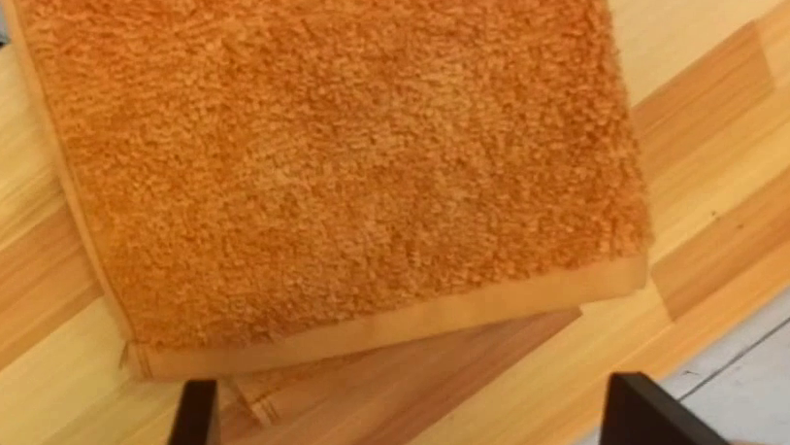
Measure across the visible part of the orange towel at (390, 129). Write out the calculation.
Actual span: about 17.3 cm
Opposite edges: (65, 183), (624, 92)
Span in pixels = sqrt((624 - 65)^2 + (183 - 92)^2) = 566 px
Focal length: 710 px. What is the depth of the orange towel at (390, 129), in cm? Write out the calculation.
Depth = focal length * actual span / span in pixels = 710 * 17.3 / 566 = 21.7 cm
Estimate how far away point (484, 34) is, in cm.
21.5
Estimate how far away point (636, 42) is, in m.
0.25
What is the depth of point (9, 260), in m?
0.23
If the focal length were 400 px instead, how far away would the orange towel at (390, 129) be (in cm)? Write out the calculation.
Depth = focal length * actual span / span in pixels = 400 * 17.3 / 566 = 12.2 cm
